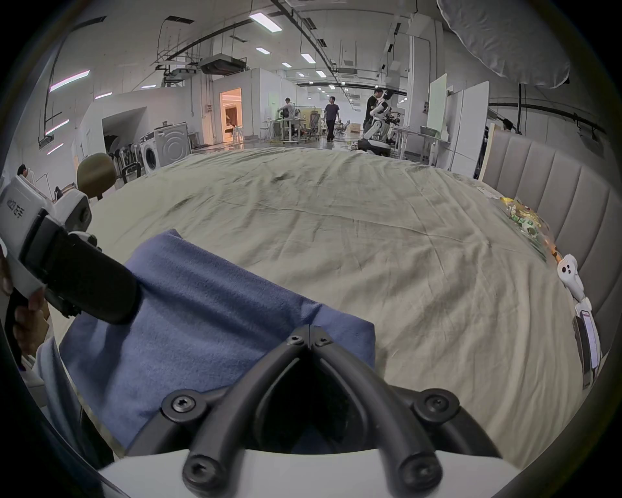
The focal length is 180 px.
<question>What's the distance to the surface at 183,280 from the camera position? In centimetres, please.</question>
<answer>13.4cm</answer>
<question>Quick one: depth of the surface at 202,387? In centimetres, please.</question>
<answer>9.0cm</answer>
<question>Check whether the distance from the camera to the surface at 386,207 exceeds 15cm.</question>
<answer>Yep</answer>
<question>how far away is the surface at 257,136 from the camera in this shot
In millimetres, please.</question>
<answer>5936mm</answer>
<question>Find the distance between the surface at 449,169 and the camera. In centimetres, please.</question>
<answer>252.9cm</answer>
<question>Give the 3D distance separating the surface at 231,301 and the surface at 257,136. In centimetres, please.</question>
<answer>748.3cm</answer>
